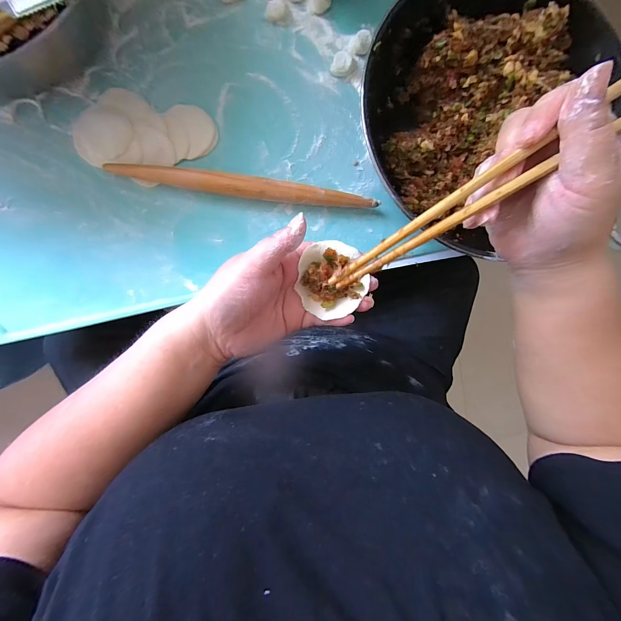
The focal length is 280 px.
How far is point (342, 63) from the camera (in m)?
0.352
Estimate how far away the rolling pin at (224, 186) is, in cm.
34.5
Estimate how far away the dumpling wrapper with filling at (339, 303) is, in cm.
22.6
